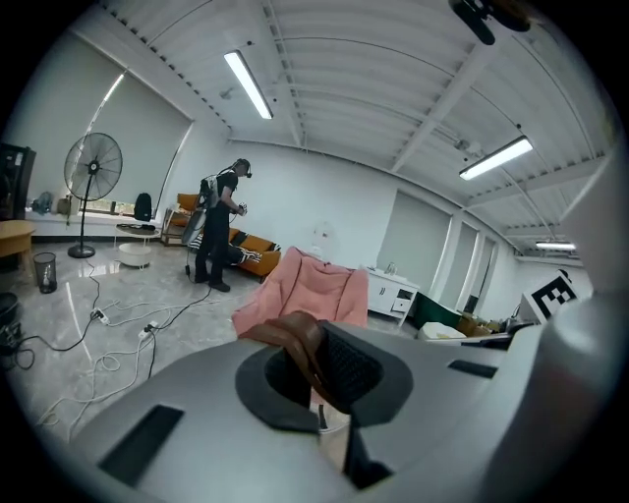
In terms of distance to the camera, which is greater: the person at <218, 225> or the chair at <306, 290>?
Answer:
the person
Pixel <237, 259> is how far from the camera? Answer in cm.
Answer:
roughly 214.3 cm
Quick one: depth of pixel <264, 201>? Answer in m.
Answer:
roughly 2.787 m
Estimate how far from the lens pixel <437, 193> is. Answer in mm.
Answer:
roughly 2385 mm
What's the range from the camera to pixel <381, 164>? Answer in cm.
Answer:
roughly 248.0 cm
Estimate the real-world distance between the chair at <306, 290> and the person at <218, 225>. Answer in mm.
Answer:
roughly 1261 mm
